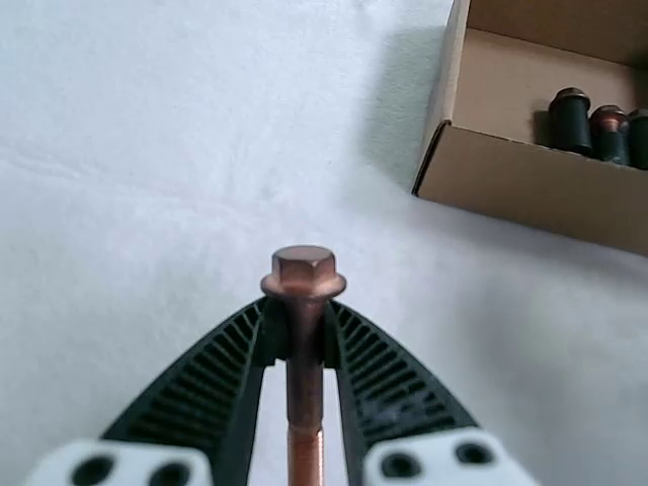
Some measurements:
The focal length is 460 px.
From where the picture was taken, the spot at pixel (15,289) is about 8 in away.
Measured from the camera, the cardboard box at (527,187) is 9 in away.
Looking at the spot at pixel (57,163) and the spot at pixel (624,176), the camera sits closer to the spot at pixel (624,176).
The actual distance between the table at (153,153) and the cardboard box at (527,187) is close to 8 in.
